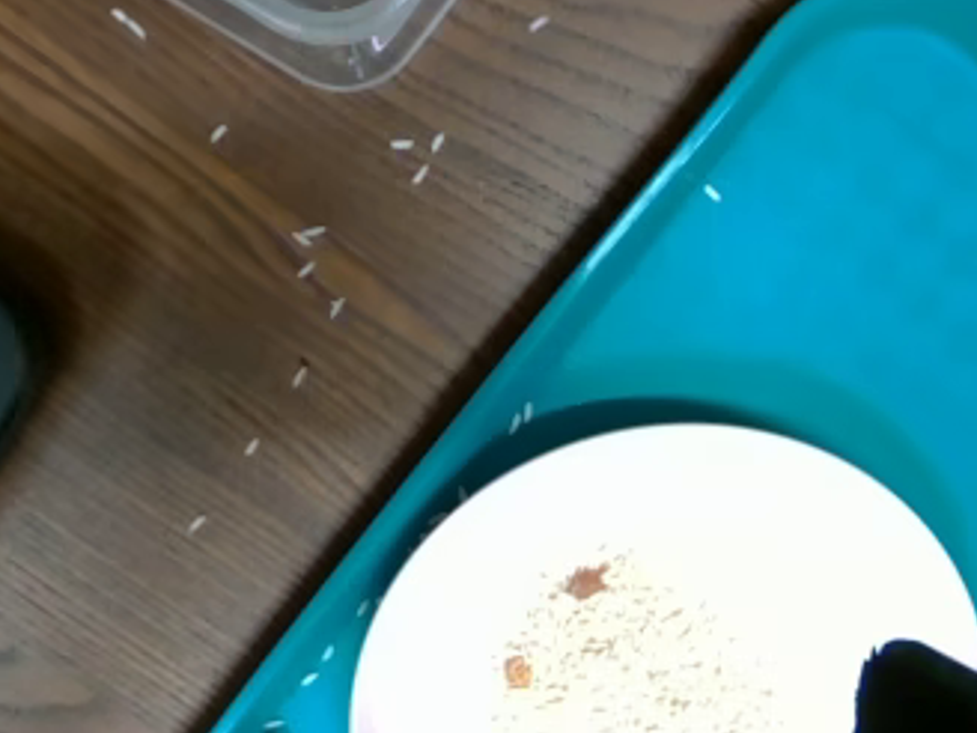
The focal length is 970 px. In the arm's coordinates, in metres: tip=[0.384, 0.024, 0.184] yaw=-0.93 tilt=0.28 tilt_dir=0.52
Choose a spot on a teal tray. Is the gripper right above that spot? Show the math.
Teal tray: pixel (936, 272)
Where the gripper would land: (372, 334)
Error right in the image ≈ 0.162 m
Error up in the image ≈ 0.020 m
Image right, in the arm's axes = (cos(yaw), sin(yaw)) = (cos(-0.93), sin(-0.93)) = (0.598, -0.802)
Image up, in the arm's axes = (-sin(yaw), cos(yaw)) = (0.802, 0.598)
Move = error right · image right + error up · image up = 0.162 · (0.598, -0.802) + 0.020 · (0.802, 0.598) = (0.113, -0.118) m
Goal = tip + move = (0.384, 0.024) + (0.113, -0.118) = (0.497, -0.094) m
Length of the move = √(0.113² + (-0.118)²) = 0.163 m
Lined up (within 0.02 m)? 0.163 ≥ 0.02, so no
